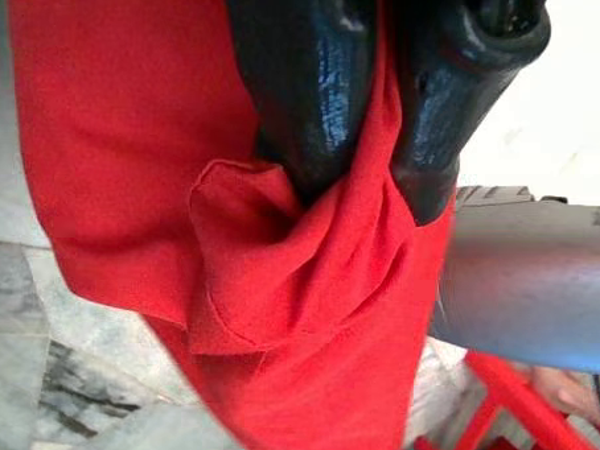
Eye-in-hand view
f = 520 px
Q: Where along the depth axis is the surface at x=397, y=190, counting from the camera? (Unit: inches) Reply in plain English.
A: 2.7 inches from the camera.
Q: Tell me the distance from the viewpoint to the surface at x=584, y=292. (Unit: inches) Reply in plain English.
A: The camera is 8.9 inches from the surface at x=584, y=292.
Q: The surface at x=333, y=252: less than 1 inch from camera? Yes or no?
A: no
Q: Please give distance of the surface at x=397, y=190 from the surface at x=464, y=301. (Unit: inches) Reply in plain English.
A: Looks like 8.3 inches.
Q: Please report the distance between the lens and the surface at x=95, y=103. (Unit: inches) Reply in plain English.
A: The depth is 4.7 inches.
